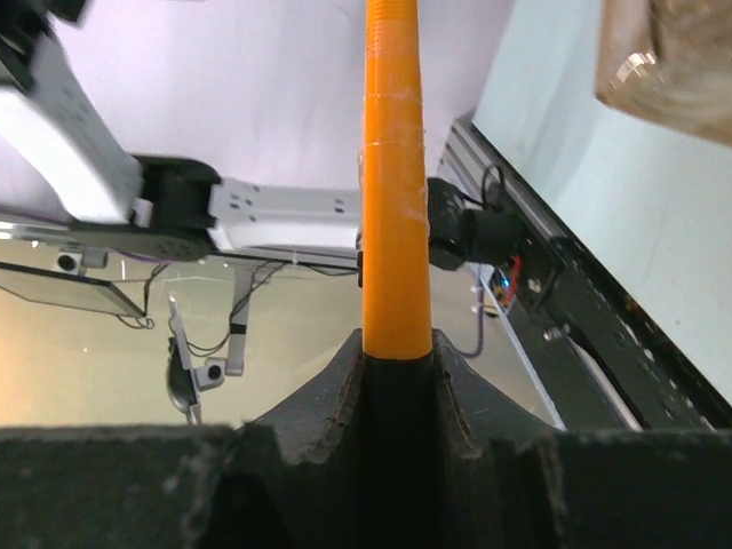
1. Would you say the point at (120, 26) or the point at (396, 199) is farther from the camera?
The point at (120, 26).
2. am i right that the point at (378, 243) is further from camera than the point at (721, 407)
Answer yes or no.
No.
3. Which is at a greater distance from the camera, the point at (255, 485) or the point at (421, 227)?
The point at (421, 227).
